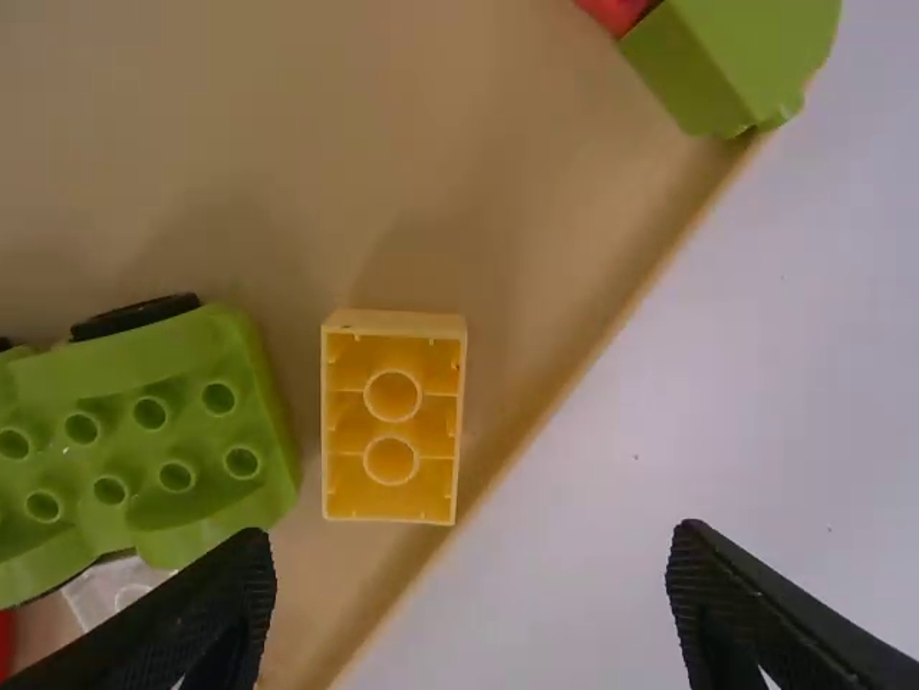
If a robot that mixes up left and right were told to grab the one on the left in this view, which of the green wheeled block near (151, 433) or the yellow block near (391, 417) would it grab?
Answer: The yellow block.
Suppose the picture is rotated 270 degrees counterclockwise. Is the green wheeled block near (151, 433) then in the top or bottom half?
Answer: Top.
